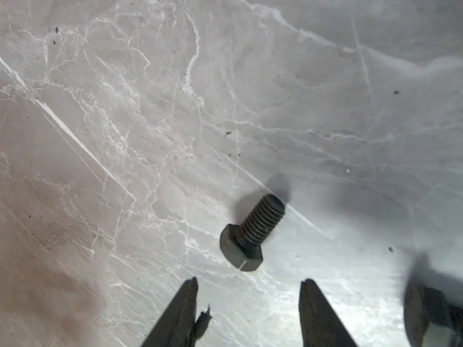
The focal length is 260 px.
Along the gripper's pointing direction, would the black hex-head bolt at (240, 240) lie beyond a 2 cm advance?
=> Yep
